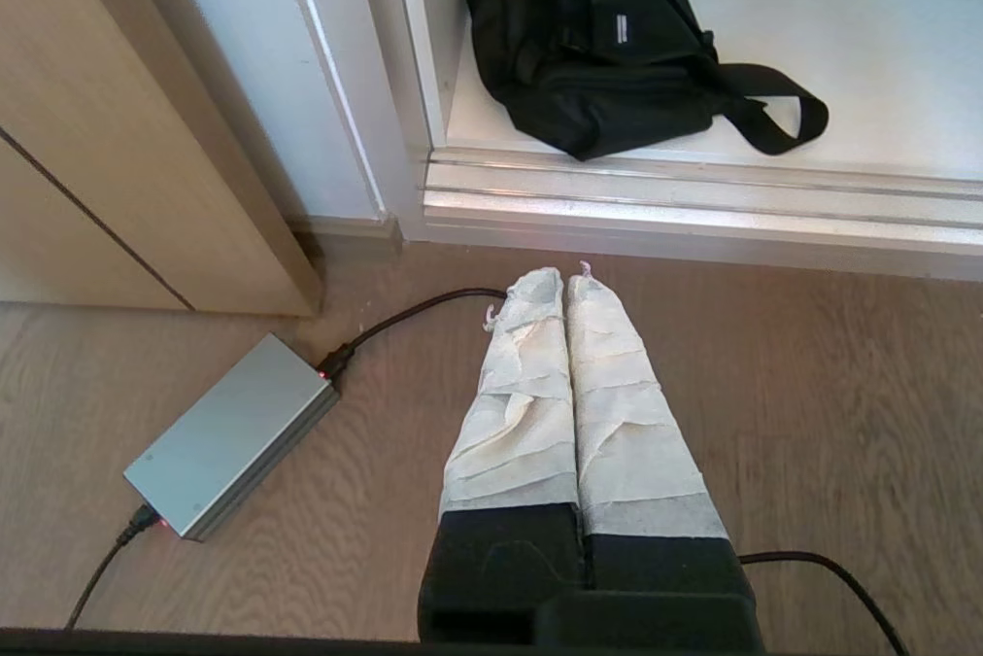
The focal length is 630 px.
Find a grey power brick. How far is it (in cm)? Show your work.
Location: (228, 437)
Endpoints: (154, 514), (306, 362)
Size in pixels = √((306 - 154)² + (514 - 362)²) = 215 px
Actual size ≈ 21.9 cm
Depth = focal length × actual size / size in pixels = 630 × 21.9 / 215 = 64.2 cm
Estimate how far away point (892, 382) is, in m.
0.745
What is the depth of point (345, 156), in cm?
66.5
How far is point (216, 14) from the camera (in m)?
0.506
